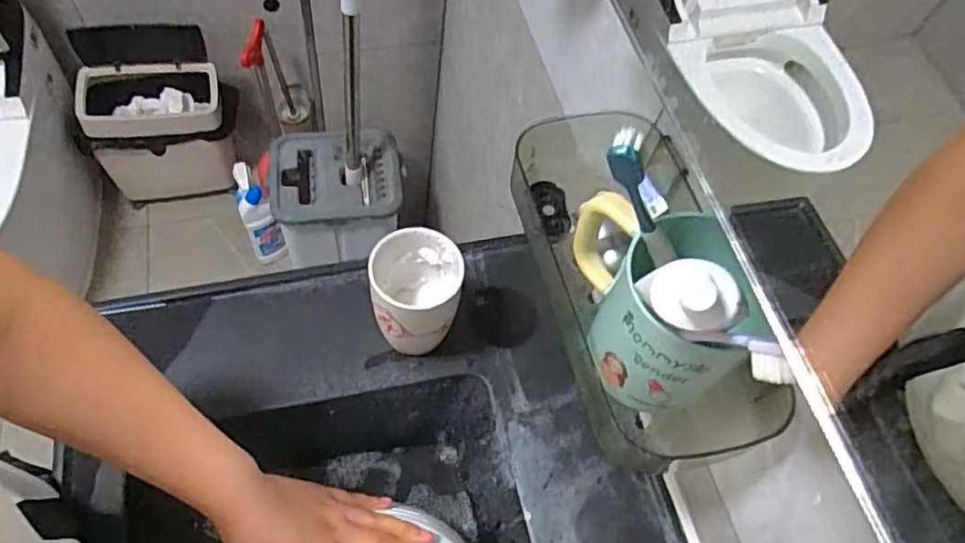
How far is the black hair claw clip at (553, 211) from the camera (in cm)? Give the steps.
Opposite edges: (542, 180), (563, 239)
True span ≈ 4.4 cm
Span in the image = √((563 − 542)² + (239 − 180)²) = 63 px
Focal length ≈ 640 px
Distance from the camera = focal length × true span ÷ span in the image = 640 × 4.4 ÷ 63 = 44.7 cm
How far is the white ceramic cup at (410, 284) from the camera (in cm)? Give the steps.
Opposite edges: (416, 227), (416, 357)
True span ≈ 10.8 cm
Span in the image = 357 − 227 = 130 px
Distance from the camera = focal length × true span ÷ span in the image = 640 × 10.8 ÷ 130 = 53.2 cm
